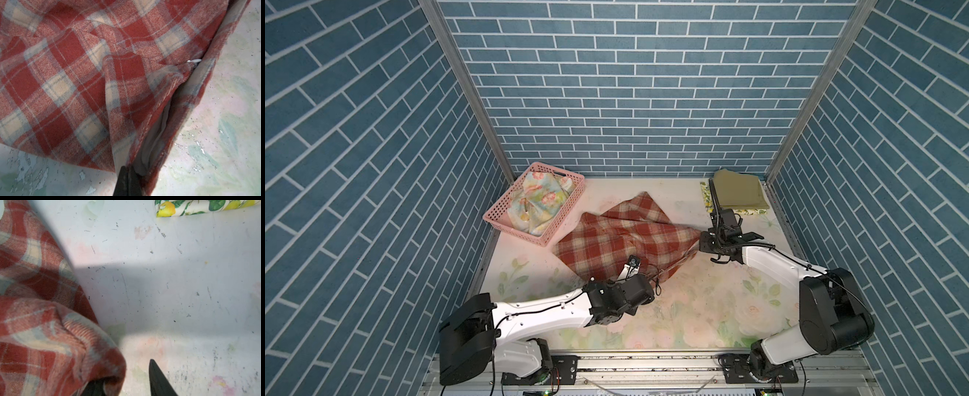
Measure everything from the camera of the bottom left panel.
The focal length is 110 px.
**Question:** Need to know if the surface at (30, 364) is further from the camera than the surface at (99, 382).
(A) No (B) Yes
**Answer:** B

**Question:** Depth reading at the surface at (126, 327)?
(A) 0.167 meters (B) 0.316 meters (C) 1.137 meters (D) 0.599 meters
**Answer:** A

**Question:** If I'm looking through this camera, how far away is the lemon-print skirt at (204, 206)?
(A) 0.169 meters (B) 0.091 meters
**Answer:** A

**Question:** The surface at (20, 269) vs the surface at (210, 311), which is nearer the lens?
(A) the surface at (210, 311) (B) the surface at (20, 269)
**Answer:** A

